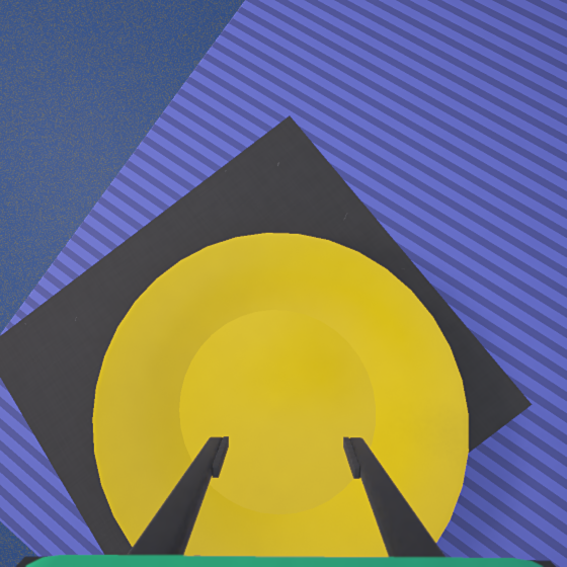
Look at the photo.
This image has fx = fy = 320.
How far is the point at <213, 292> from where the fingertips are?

Close to 9.7 centimeters.

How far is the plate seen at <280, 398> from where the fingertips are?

Close to 6.0 centimeters.

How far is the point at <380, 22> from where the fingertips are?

Close to 26.6 centimeters.

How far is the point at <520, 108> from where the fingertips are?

Close to 24.4 centimeters.

